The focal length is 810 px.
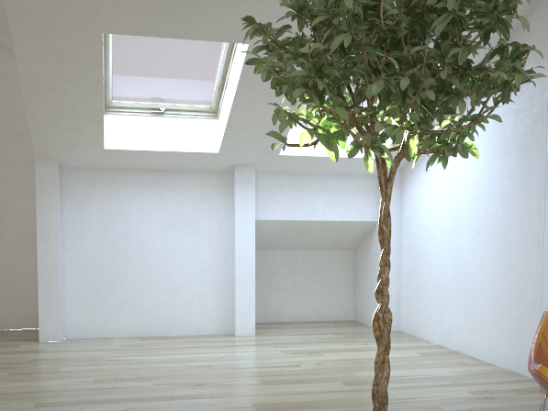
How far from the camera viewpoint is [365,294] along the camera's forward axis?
9098mm

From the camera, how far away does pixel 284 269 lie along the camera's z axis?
936 centimetres

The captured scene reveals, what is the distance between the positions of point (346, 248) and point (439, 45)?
283 inches

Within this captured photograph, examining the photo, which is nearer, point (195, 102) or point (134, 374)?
point (134, 374)

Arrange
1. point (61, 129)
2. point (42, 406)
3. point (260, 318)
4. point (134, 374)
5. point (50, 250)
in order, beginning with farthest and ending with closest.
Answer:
point (260, 318) → point (50, 250) → point (61, 129) → point (134, 374) → point (42, 406)

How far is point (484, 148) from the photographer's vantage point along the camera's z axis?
22.2 feet

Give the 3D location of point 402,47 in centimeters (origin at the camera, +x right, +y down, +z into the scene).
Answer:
(34, -41, 217)

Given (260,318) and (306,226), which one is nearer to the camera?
(306,226)

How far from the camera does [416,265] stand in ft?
26.8

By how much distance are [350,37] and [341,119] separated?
0.21 metres

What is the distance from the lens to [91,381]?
5933 millimetres

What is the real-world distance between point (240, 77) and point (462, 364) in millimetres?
2942

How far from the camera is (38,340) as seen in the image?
7.96 meters

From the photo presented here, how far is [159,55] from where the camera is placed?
23.3 feet

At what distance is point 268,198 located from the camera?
8484 mm

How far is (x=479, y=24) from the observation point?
2.11 meters

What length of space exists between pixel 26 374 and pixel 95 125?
7.50 ft

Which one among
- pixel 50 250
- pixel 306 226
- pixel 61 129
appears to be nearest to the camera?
pixel 61 129

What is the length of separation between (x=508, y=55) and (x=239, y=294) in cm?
631

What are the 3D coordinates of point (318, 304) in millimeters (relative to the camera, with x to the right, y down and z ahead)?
(511, 1148, 9433)

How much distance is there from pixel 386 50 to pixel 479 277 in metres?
4.84

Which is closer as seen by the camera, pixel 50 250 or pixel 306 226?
pixel 50 250

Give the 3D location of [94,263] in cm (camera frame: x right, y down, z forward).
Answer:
(-174, 58, 813)
